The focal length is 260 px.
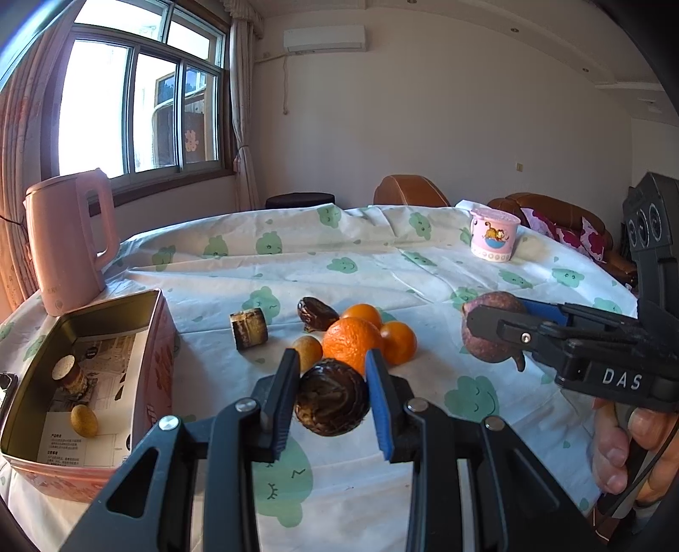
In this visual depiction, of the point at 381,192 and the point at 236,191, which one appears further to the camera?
the point at 236,191

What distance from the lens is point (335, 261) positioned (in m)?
0.398

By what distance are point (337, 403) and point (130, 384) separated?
19.1 centimetres

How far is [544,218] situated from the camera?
174.1 centimetres

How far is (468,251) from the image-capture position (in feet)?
1.478

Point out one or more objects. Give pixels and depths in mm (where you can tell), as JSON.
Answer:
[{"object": "pink cartoon cup", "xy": [495, 236], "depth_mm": 390}, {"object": "small tan fruit", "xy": [84, 421]}, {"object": "open pink tin box", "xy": [164, 340], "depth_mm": 186}, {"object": "dark brown wrinkled fruit", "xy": [331, 397], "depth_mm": 101}, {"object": "pink kettle", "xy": [68, 242]}]

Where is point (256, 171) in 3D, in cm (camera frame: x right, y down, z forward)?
(-76.7, -119.7, 234.4)

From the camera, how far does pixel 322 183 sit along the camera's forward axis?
2397 millimetres

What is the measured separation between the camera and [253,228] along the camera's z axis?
16.65 inches

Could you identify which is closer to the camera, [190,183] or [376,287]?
[376,287]

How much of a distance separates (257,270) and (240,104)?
2204 millimetres

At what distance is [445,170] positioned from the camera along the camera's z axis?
2204 millimetres

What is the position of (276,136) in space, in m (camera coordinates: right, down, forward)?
(-0.551, -1.525, 2.197)

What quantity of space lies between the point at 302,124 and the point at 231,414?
2656 millimetres

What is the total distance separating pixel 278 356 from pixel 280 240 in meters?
0.254

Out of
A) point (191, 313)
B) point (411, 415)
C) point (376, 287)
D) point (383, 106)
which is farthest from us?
point (383, 106)

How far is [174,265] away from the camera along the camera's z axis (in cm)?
36.0

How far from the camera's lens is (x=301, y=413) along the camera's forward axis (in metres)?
0.102
